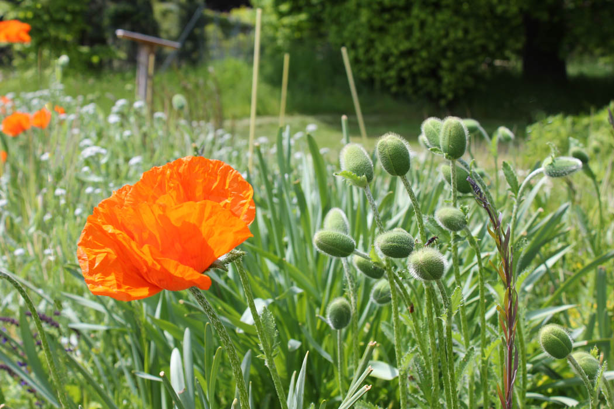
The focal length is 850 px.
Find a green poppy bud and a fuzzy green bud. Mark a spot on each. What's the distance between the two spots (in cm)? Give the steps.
Green poppy bud: pixel (393, 154), depth: about 71.7 cm
Fuzzy green bud: pixel (334, 243), depth: about 70.0 cm
Difference across the image: about 9.0 cm
Depth difference = 71.7 - 70.0 = 1.7 cm
Distance = sqrt(difference across the image^2 + depth difference^2) = sqrt(9.0^2 + 1.7^2) = 9.2 cm
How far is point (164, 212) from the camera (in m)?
0.629
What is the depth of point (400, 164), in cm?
72.0
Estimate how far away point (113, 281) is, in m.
0.632
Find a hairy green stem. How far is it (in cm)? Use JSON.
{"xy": [354, 309], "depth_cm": 79.4}
